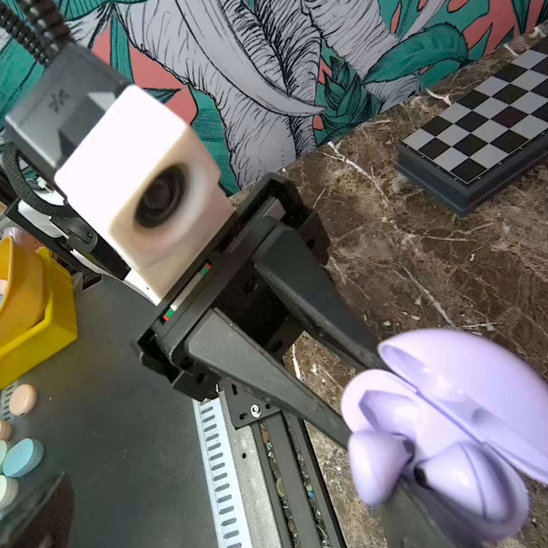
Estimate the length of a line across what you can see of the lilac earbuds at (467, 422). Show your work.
Physical span ≈ 3.7 cm
Opposite edges: (444, 497), (493, 343)
Span in pixels = sqrt((493 - 444)^2 + (497 - 343)^2) = 162 px
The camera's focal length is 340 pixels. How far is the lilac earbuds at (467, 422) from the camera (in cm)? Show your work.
Distance = focal length * physical span / span in pixels = 340 * 3.7 / 162 = 7.8 cm
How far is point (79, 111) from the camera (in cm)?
8.4
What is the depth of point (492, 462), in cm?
8.3
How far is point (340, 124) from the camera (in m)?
0.616
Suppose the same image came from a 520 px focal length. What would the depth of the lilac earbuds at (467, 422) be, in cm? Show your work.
Distance = focal length * physical span / span in pixels = 520 * 3.7 / 162 = 11.9 cm
